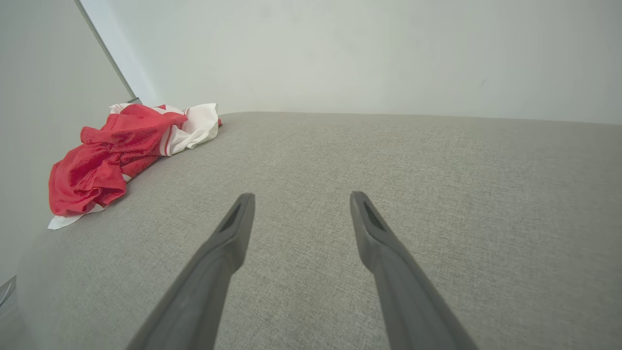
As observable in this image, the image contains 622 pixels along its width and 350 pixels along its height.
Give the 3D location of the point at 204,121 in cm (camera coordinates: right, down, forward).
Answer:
(-20.1, -13.4, 44.3)

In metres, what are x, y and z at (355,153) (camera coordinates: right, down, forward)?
(0.053, -0.048, 0.287)

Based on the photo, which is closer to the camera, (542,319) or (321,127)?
(542,319)

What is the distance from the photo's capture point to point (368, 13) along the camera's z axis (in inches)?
17.90

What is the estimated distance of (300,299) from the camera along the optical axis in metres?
0.17

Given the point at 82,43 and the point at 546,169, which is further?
the point at 82,43

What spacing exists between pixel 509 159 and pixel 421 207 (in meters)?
0.11

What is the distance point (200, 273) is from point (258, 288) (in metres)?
0.12

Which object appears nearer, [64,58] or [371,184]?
[371,184]

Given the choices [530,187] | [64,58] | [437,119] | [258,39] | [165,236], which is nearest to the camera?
[530,187]

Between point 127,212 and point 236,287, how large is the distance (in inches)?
9.02

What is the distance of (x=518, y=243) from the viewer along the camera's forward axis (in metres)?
0.16

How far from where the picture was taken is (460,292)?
5.71 inches

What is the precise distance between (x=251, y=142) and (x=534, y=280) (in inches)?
14.31

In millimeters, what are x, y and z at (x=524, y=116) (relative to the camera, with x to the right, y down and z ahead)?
(394, -142, 427)

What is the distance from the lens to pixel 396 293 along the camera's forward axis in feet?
0.22

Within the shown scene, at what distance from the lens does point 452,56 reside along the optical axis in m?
0.43

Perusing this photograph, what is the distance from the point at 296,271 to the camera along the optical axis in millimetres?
184

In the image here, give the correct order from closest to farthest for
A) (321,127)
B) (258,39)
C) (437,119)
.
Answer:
(437,119) → (321,127) → (258,39)

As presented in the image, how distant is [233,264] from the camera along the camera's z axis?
83 millimetres

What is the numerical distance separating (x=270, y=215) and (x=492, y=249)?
18.1 cm

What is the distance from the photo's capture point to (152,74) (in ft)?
3.03

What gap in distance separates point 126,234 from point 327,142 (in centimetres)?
27.5
